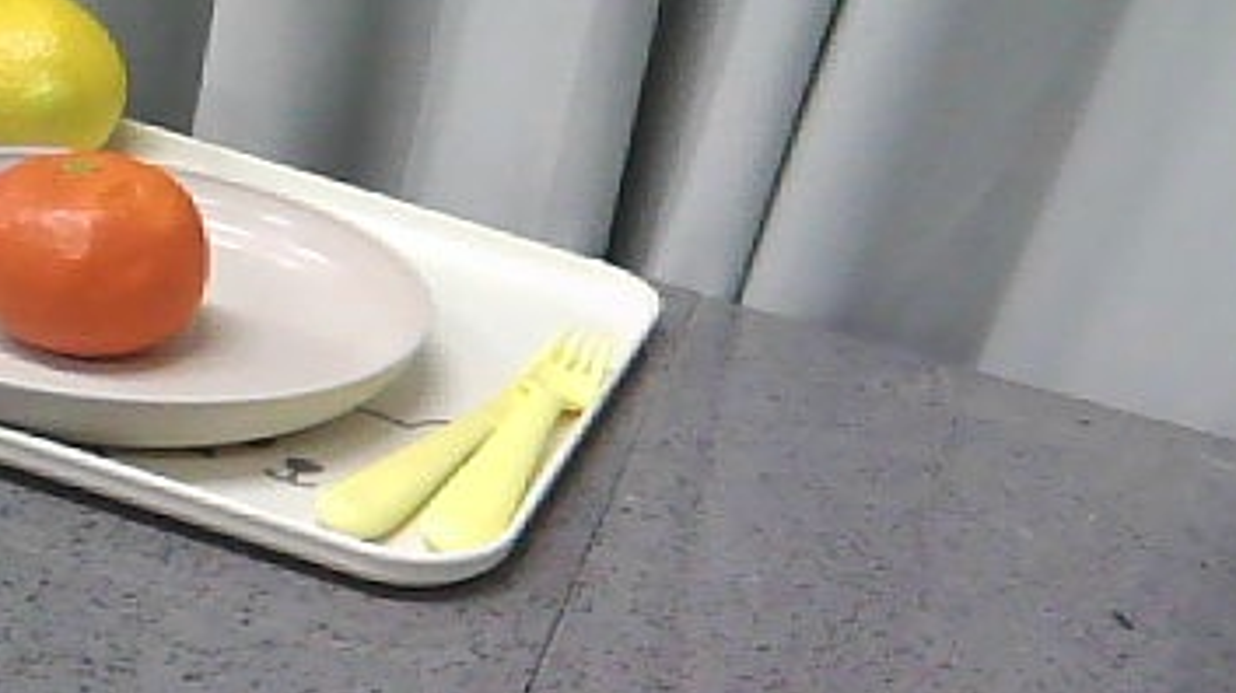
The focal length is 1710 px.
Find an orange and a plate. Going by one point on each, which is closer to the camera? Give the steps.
Orange: pixel (82, 243), depth ≈ 51.6 cm
Plate: pixel (313, 320), depth ≈ 62.8 cm
Comparison: 51.6 < 62.8
Closer: orange
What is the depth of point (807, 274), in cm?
71.8
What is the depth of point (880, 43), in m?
0.66
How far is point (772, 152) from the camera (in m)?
0.70
